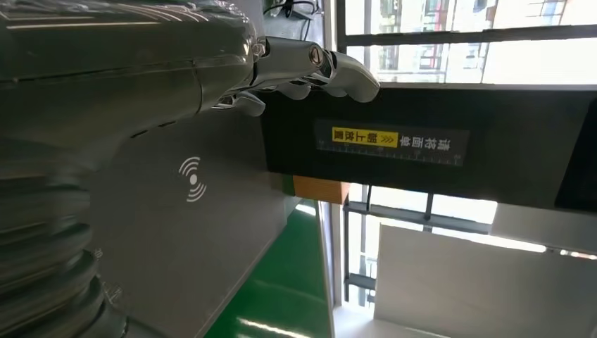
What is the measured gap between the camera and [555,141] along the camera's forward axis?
1.125 feet

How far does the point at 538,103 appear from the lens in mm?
334

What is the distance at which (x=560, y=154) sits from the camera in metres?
0.35

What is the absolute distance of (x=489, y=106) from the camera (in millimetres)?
352

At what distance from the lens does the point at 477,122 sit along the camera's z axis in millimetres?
364

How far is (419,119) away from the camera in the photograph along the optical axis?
0.39 m

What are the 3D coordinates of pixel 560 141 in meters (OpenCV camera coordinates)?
(0.296, -0.034, 0.342)

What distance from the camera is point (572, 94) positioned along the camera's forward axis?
32.1cm

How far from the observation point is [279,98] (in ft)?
1.49

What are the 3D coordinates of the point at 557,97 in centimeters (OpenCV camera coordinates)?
(28.0, -8.1, 32.6)

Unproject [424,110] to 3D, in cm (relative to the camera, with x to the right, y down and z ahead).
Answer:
(15.6, -7.7, 38.1)

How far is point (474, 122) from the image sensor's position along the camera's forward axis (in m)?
0.36
